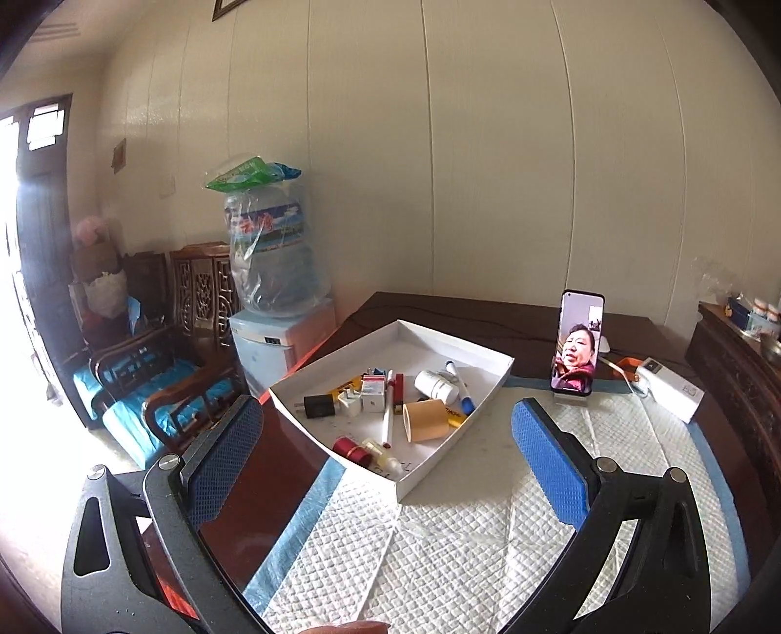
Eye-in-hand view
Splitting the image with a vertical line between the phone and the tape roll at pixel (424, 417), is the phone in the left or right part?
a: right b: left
a
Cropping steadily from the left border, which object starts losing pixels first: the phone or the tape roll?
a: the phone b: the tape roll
b
